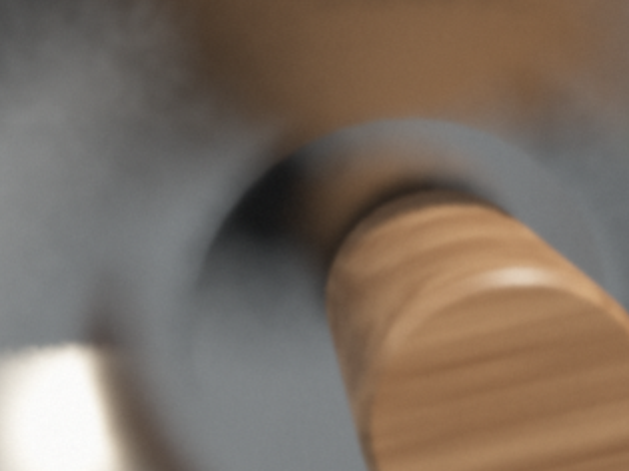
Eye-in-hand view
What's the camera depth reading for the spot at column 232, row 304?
The spot at column 232, row 304 appears at a camera distance of 16.6cm.
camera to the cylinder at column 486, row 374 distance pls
The distance from the camera to the cylinder at column 486, row 374 comes out to 11.7cm.
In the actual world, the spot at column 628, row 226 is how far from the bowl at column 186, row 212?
From the spot at column 628, row 226 to the bowl at column 186, row 212 it is 7.4cm.
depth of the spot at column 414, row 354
The image puts the spot at column 414, row 354 at a depth of 11.6cm.
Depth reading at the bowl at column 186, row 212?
The depth of the bowl at column 186, row 212 is 16.1cm.
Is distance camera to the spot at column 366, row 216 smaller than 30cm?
yes
